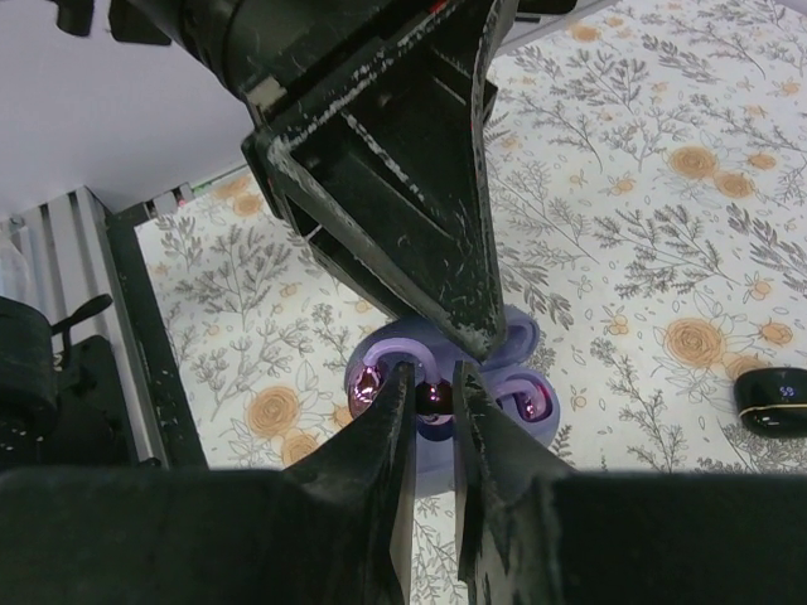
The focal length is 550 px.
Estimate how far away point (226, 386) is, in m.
0.412
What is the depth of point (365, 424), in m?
0.099
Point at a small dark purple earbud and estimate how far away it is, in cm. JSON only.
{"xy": [433, 401], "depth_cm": 14.3}
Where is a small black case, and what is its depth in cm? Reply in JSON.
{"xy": [784, 401], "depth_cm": 32.6}
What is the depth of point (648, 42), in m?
0.576
